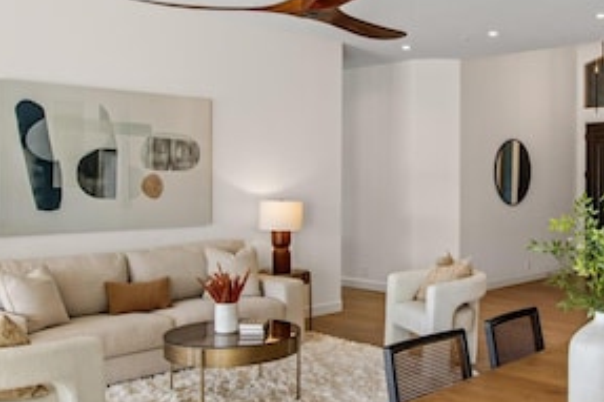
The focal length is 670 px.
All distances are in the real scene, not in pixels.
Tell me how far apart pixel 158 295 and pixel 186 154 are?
1379 mm

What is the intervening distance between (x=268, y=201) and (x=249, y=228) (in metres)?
0.31

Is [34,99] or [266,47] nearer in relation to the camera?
[34,99]

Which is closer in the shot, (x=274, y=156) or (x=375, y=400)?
(x=375, y=400)

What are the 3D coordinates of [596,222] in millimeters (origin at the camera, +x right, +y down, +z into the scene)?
(830, 60, 1778)

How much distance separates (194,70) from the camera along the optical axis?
6098mm

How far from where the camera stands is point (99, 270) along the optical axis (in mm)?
5203

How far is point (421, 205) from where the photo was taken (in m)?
8.32

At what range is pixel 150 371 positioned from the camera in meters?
4.90

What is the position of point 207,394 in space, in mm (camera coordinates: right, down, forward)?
(-571, 1229, 4432)

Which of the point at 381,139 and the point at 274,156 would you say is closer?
the point at 274,156

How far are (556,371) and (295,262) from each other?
15.7ft

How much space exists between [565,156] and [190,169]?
234 inches

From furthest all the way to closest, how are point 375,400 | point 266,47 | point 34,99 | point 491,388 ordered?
1. point 266,47
2. point 34,99
3. point 375,400
4. point 491,388

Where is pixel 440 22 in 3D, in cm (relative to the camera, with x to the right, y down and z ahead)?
(129, -166, 606)

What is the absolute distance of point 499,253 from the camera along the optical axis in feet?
28.4

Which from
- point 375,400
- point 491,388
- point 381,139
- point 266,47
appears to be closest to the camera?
point 491,388

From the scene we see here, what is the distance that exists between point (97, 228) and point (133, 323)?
1.10 metres

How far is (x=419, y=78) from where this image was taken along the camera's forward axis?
823 cm

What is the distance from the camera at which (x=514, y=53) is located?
7.97 metres

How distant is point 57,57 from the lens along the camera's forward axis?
213 inches

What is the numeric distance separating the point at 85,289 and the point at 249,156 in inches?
79.9

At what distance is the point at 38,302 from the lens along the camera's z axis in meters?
4.59
